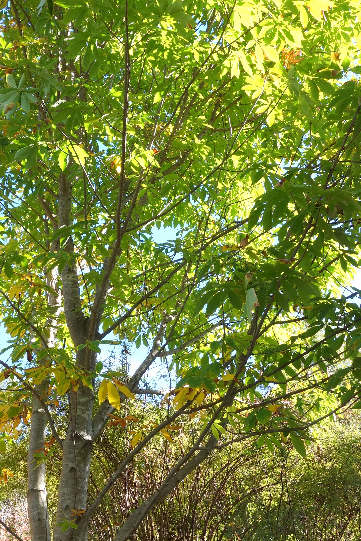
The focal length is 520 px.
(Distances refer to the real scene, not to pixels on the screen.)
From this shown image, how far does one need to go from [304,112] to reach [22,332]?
6.17 feet

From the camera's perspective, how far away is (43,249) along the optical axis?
3.46 m

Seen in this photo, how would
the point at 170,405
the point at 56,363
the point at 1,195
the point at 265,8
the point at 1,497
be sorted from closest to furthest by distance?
1. the point at 265,8
2. the point at 56,363
3. the point at 1,195
4. the point at 170,405
5. the point at 1,497

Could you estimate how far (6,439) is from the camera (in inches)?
186

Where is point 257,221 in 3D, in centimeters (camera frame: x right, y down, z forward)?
(27, -17, 189)

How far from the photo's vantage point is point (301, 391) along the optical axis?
218 cm

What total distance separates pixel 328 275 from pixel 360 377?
1.48 m

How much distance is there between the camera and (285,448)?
4433 mm

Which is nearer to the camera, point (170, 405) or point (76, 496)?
point (76, 496)

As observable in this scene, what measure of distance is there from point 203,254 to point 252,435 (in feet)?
4.01

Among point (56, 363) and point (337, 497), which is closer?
point (56, 363)

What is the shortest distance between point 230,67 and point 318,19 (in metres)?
0.40

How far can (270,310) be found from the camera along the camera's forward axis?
2322 millimetres

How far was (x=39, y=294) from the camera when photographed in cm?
383

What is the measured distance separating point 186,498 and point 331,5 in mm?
4213

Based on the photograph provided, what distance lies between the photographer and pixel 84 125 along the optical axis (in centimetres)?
253

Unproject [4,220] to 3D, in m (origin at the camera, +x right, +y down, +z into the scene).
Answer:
(-1.03, -0.29, 3.03)

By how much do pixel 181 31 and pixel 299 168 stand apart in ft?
2.23

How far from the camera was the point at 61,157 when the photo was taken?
2344 mm

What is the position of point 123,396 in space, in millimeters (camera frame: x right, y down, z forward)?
(-577, 1268, 5192)

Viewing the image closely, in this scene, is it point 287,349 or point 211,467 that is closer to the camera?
point 287,349

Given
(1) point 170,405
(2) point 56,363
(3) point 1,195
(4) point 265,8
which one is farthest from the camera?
(1) point 170,405

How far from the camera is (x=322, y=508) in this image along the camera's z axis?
14.9ft
